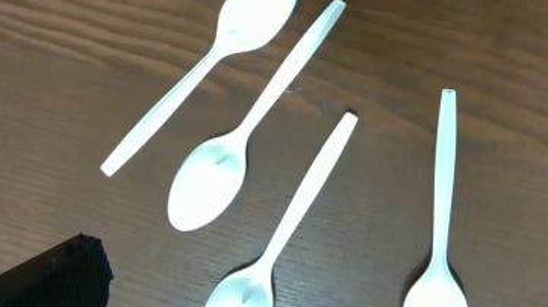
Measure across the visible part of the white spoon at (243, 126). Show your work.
True span ≈ 15.2 cm
Opposite edges: (176, 228), (316, 18)
Span in the image = √((316 − 176)² + (228 − 18)²) = 252 px
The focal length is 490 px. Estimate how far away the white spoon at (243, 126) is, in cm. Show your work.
Depth = focal length × true span / span in the image = 490 × 15.2 / 252 = 29.6 cm
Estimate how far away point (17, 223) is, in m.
0.296
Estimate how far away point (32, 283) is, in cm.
7.5
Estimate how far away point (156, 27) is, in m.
0.307
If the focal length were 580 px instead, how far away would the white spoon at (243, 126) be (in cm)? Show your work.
Depth = focal length × true span / span in the image = 580 × 15.2 / 252 = 35.0 cm
